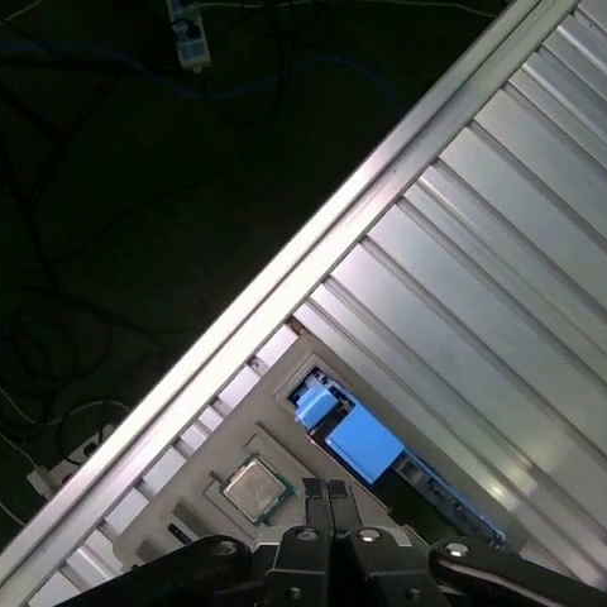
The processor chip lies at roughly 34 cm from the camera.
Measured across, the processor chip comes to 4 cm.
